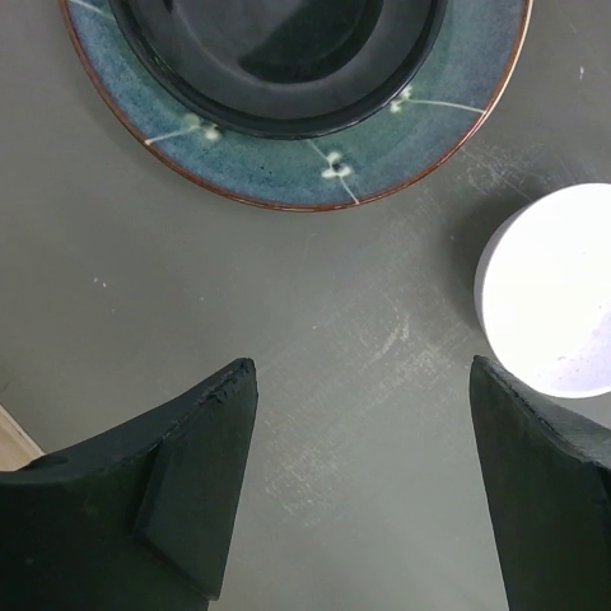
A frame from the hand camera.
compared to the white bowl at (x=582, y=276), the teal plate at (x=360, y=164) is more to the left in this shot.
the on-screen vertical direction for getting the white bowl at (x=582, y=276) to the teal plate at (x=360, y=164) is up
